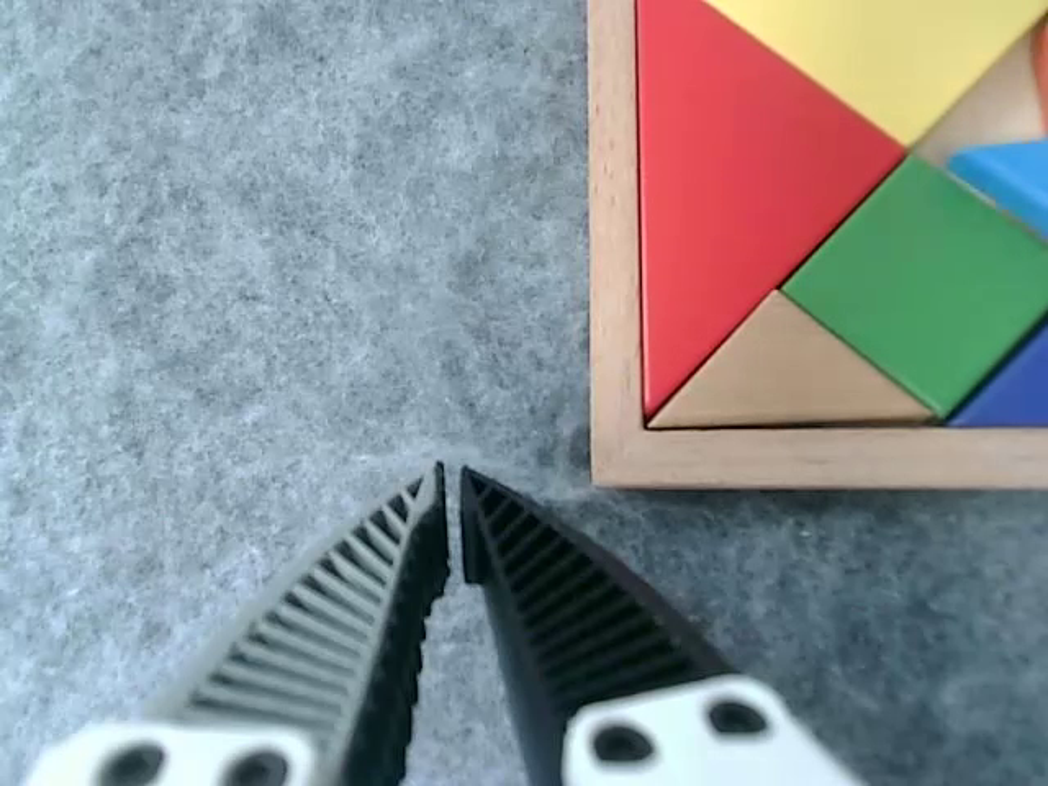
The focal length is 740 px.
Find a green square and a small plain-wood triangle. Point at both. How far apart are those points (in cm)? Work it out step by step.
Green square: at (927, 280), depth ≈ 13.1 cm
Small plain-wood triangle: at (788, 375), depth ≈ 13.2 cm
Offset across the image ≈ 2.9 cm
Depth offset = 13.2 - 13.1 = 0.1 cm
Straight-line distance = sqrt(offset across the image^2 + depth offset^2) = sqrt(2.9^2 + 0.1^2) = 2.9 cm
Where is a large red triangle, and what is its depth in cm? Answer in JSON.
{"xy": [721, 197], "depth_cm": 14.0}
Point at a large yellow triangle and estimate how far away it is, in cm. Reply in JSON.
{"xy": [883, 51], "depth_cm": 14.1}
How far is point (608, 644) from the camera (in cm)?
8.7
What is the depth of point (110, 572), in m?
0.161
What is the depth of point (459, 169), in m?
0.163
